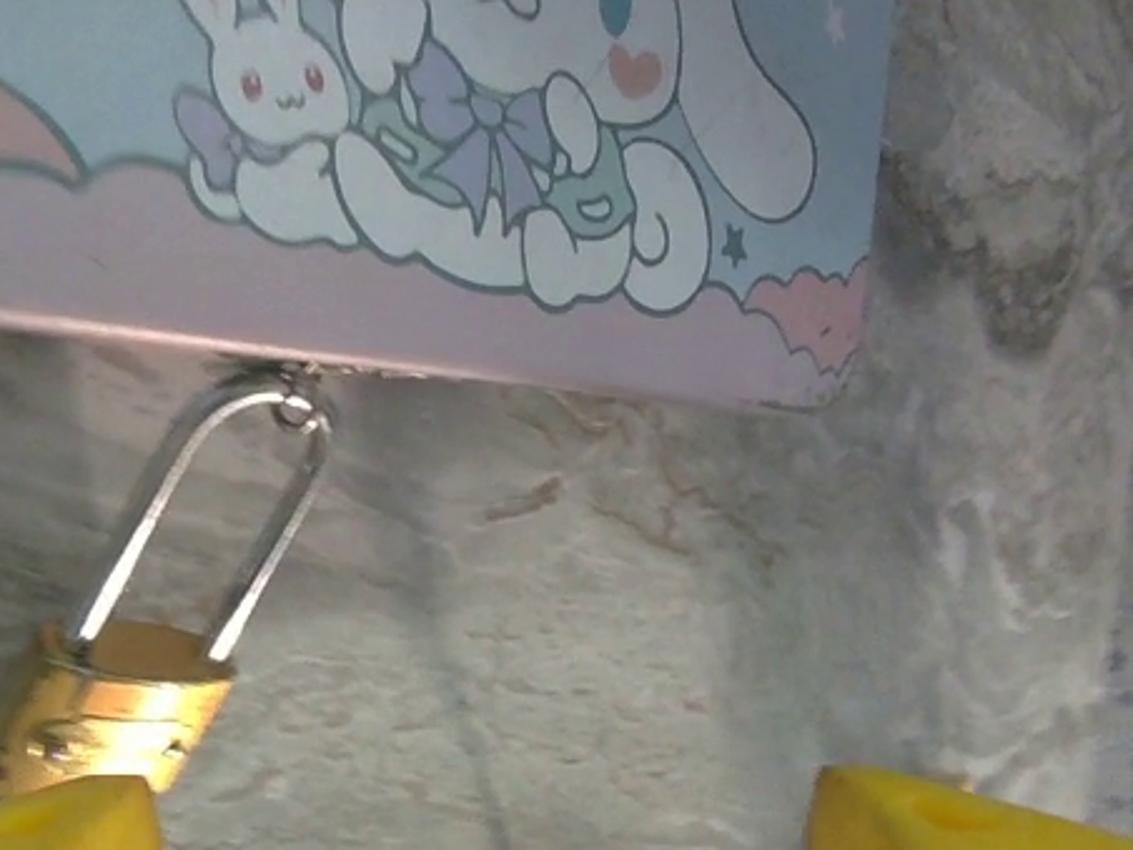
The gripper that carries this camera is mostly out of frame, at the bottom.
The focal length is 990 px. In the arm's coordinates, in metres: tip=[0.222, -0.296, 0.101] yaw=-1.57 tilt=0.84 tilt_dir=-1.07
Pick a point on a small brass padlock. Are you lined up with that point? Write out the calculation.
Small brass padlock: at (114, 708)
Spot straight below the gripper: (160, 676)
Offset right in the picture ≈ -0.007 m
Offset up in the picture ≈ -0.003 m
Picture right, in the arm's axes = (cos(yaw), sin(yaw)) = (cos(-1.57), sin(-1.57)) = (0.001, -1.000)
Picture up, in the arm's axes = (-sin(yaw), cos(yaw)) = (1.000, 0.001)
Move = offset right · picture right + offset up · picture up = -0.007 · (0.001, -1.000) + (-0.003) · (1.000, 0.001) = (-0.003, 0.007) m
New position = tip + move = (0.222, -0.296) + (-0.003, 0.007) = (0.219, -0.289) m
Length of the move = √((-0.003)² + 0.007²) = 0.008 m
Lined up (within 0.02 m)? 0.008 < 0.02, so yes
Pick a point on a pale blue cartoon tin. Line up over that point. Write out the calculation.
Pale blue cartoon tin: at (279, 104)
Spot straight below the gripper: (160, 676)
Offset right in the picture ≈ -0.014 m, after correcting for the viewing angle (in raw pixels, the point is right of the landing spot)
Offset up in the picture ≈ 0.067 m
Picture right, in the arm's axes = (cos(yaw), sin(yaw)) = (cos(-1.57), sin(-1.57)) = (0.001, -1.000)
Picture up, in the arm's axes = (-sin(yaw), cos(yaw)) = (1.000, 0.001)
Move = offset right · picture right + offset up · picture up = -0.014 · (0.001, -1.000) + 0.067 · (1.000, 0.001) = (0.067, 0.014) m
New position = tip + move = (0.222, -0.296) + (0.067, 0.014) = (0.289, -0.282) m
Length of the move = √(0.067² + 0.014²) = 0.068 m
Lined up before moving (within 0.02 m)? 0.068 ≥ 0.02, so no
